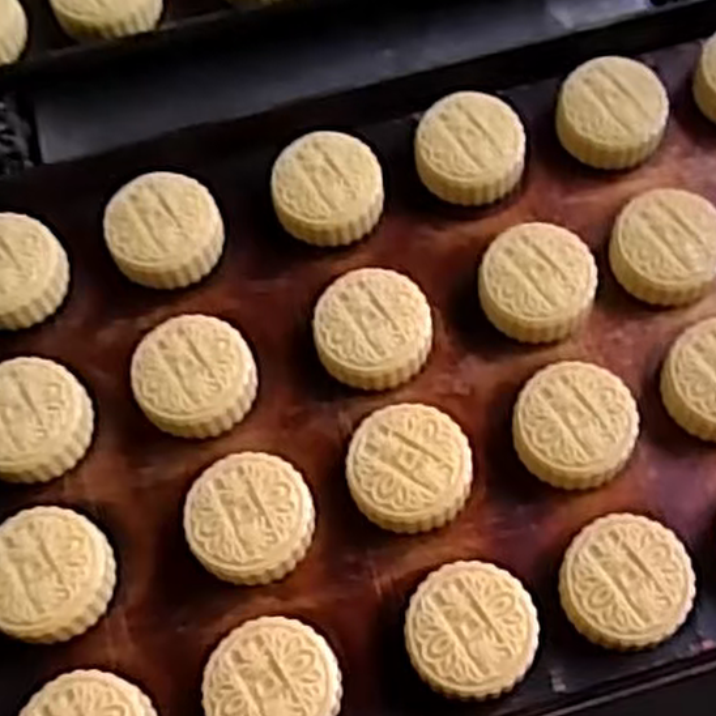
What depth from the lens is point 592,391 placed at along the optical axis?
54.4 centimetres

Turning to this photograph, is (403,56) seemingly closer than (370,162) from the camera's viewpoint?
No

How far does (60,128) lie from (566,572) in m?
0.438

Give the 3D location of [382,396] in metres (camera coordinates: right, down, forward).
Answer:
(0.015, 0.023, 0.589)

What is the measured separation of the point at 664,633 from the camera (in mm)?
489

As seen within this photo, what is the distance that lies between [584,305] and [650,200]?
0.254ft

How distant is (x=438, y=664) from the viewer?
0.490 meters

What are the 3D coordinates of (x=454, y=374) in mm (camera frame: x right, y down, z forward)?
(56, 10, 590)

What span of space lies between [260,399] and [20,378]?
132 millimetres

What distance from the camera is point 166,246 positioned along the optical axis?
610 mm

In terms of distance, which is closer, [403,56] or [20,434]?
[20,434]

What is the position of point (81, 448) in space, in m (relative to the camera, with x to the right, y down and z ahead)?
(-0.153, 0.052, 0.581)

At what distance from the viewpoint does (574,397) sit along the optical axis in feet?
1.785

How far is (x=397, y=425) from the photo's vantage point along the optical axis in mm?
548

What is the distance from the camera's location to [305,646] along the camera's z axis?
500mm

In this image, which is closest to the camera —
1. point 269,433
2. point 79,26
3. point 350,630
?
point 350,630

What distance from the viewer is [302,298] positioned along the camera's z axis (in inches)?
24.42

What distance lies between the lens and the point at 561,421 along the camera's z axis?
0.540 m

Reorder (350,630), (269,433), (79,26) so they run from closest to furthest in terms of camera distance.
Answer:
(350,630)
(269,433)
(79,26)

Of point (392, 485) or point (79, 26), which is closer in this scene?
point (392, 485)

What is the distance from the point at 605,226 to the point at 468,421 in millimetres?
148

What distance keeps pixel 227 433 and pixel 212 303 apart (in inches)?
3.37

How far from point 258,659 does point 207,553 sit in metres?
0.063
